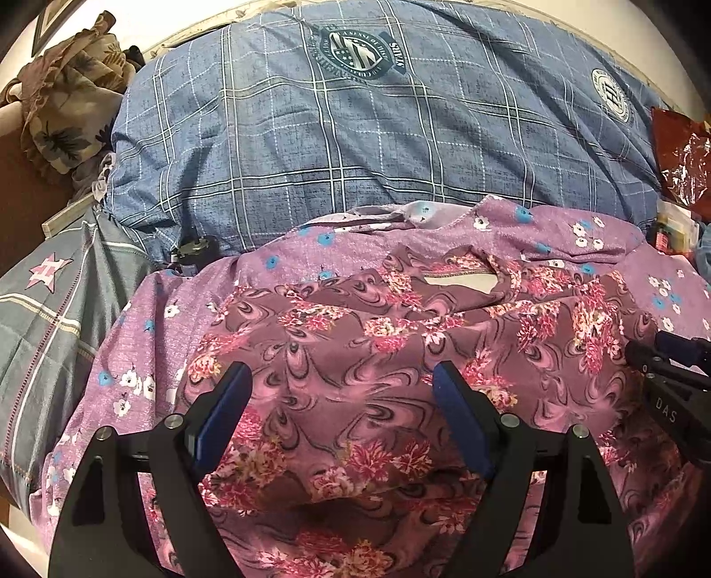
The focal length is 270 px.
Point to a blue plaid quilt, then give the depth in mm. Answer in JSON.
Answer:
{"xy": [355, 147], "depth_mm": 326}

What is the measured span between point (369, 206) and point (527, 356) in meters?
0.265

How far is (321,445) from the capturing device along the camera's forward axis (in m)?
0.121

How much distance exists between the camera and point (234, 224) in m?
0.375

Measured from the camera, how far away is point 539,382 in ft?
0.427

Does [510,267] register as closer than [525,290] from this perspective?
No

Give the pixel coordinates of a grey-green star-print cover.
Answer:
(53, 311)

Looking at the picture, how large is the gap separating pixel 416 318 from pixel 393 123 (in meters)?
0.267

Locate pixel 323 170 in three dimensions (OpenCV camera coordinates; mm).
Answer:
(-24, -160, 340)

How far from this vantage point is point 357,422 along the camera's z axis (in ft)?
0.424

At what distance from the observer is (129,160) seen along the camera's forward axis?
34.6 cm

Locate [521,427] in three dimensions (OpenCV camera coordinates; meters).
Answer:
(0.056, 0.043, 0.064)

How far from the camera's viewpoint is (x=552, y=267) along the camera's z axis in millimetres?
227

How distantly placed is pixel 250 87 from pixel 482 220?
14.85 inches

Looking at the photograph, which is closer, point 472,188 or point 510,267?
point 510,267

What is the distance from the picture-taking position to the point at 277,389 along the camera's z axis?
14.7cm

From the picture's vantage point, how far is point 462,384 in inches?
3.56

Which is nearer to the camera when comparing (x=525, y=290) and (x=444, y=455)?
(x=444, y=455)

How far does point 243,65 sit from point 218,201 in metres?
0.230
